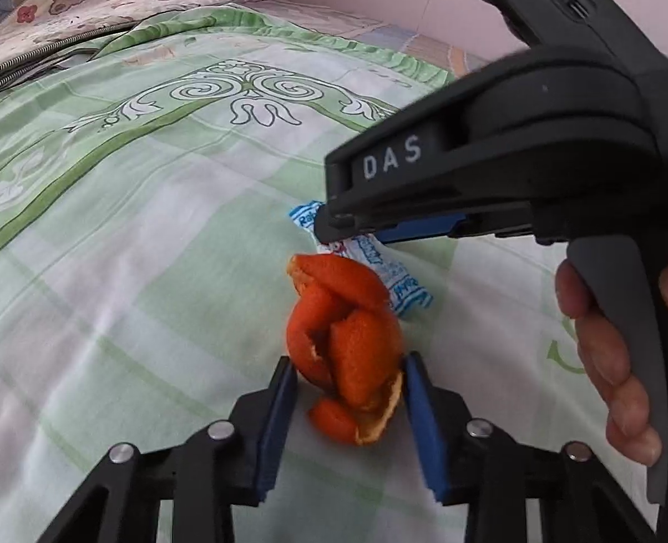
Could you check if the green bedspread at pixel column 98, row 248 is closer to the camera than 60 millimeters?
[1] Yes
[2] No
2

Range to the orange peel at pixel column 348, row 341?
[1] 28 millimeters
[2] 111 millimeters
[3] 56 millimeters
2

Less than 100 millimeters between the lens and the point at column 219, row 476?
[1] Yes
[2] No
1

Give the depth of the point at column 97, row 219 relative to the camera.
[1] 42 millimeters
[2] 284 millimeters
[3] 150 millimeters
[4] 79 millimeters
3

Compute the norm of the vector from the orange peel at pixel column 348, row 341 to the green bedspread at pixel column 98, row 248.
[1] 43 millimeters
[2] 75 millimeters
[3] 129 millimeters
3

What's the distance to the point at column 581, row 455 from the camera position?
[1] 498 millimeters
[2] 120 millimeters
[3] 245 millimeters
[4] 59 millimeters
4

